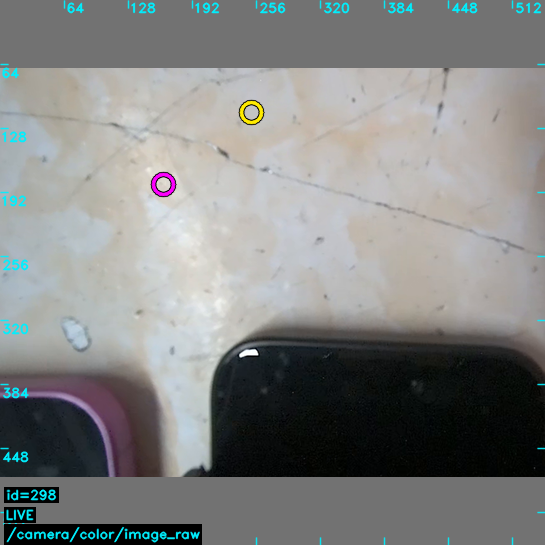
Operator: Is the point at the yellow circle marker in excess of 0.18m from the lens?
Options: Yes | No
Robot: No
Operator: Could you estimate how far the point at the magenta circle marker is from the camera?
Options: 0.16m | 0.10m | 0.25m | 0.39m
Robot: 0.10m
